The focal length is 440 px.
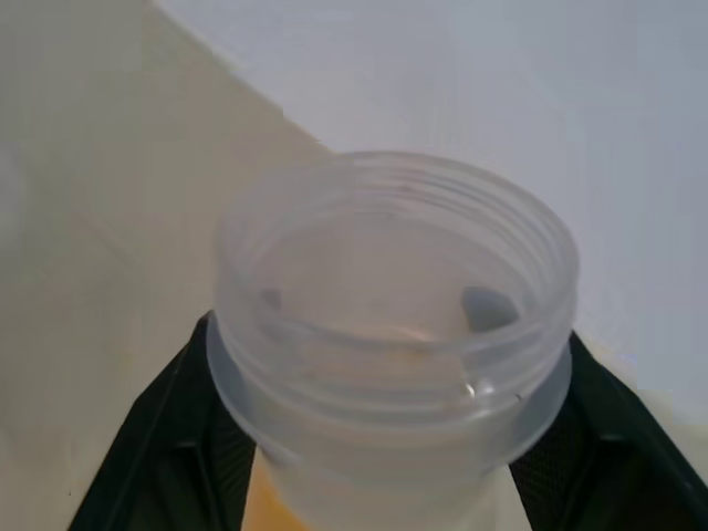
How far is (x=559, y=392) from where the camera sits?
66 millimetres

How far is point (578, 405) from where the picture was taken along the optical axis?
63mm

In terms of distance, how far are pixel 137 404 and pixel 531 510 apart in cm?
6.7

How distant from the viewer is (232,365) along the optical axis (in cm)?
6.7

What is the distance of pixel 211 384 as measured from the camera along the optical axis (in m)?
0.065

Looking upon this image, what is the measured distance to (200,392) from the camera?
6.4cm

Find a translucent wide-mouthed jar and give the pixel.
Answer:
(392, 322)

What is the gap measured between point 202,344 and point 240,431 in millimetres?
15

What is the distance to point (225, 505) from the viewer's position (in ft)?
0.216

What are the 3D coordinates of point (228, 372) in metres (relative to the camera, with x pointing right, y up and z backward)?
(-0.018, -0.017, -0.067)

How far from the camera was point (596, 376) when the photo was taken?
6.7 cm

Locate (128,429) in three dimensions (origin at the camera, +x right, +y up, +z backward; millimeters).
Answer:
(-31, -23, -61)

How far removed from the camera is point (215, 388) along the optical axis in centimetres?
6.4
